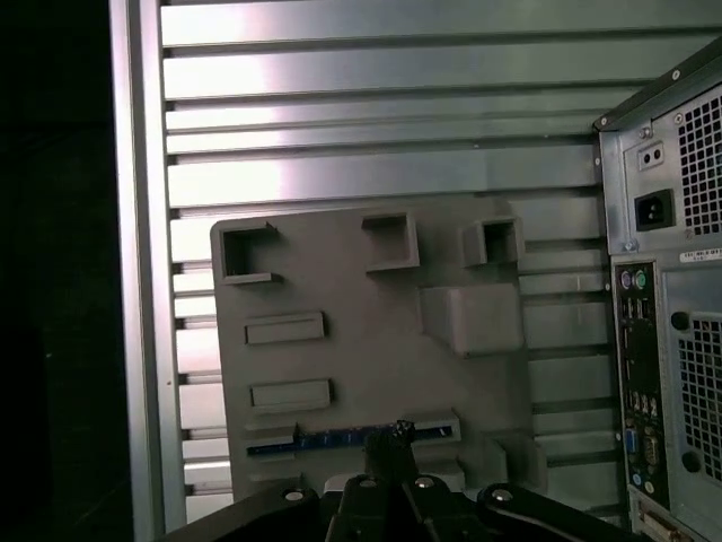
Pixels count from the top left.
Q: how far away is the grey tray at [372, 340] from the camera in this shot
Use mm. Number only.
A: 316
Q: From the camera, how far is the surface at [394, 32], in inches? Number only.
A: 13.0
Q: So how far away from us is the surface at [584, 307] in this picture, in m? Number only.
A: 0.330
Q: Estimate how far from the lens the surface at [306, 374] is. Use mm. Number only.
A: 313
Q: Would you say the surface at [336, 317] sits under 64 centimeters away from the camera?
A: Yep
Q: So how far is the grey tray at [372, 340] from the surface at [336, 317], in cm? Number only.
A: 3.0
